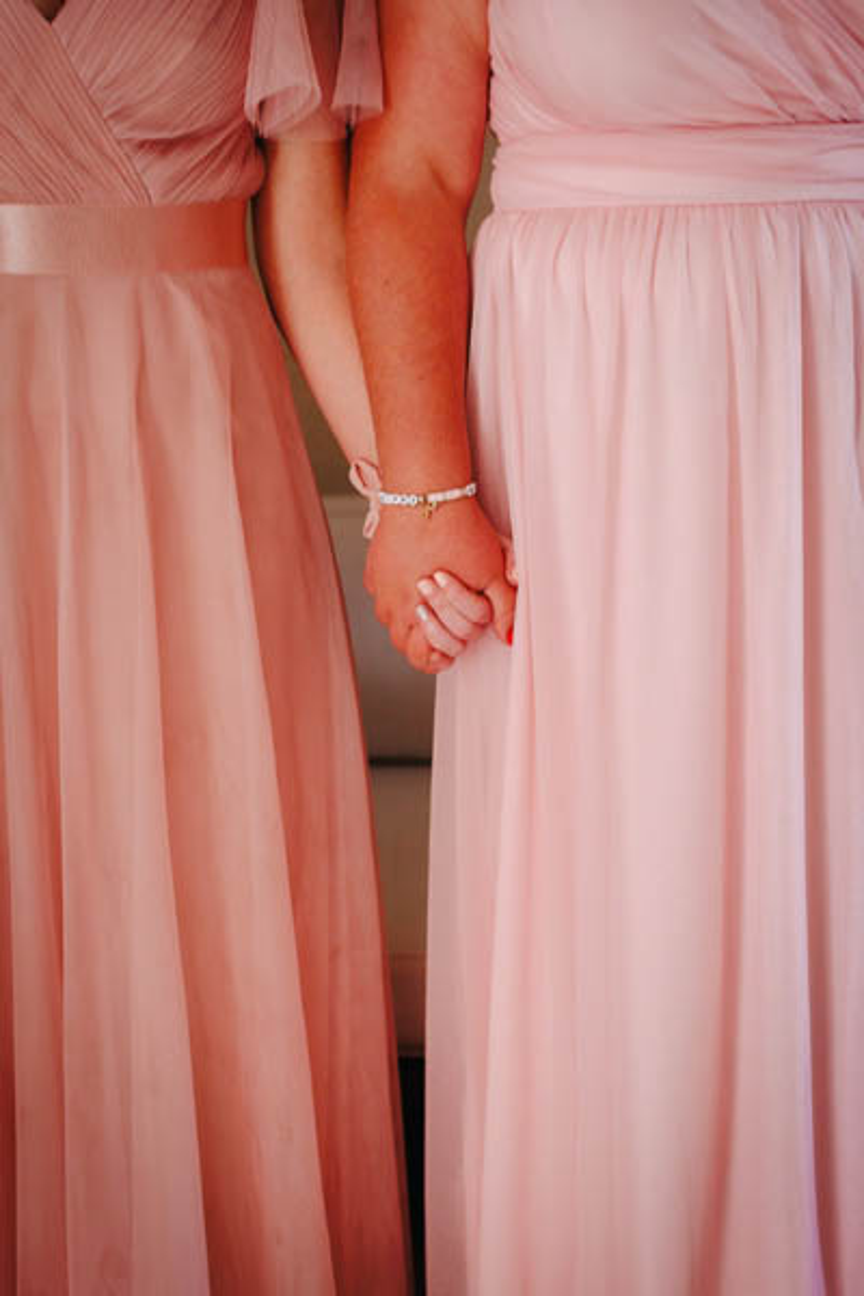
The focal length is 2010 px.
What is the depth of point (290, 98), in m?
1.394
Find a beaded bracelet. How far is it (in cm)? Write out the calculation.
Pixel: (398, 497)
Edge pixels: (355, 489), (471, 497)
Apparent span = sqrt((471 - 355)**2 + (497 - 489)**2) = 116 px
Real span ~ 8.7 cm
Depth = focal length * real span / apparent span = 2010 * 8.7 / 116 = 150.8 cm
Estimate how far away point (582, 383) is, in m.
1.324
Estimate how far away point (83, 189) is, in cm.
136.1
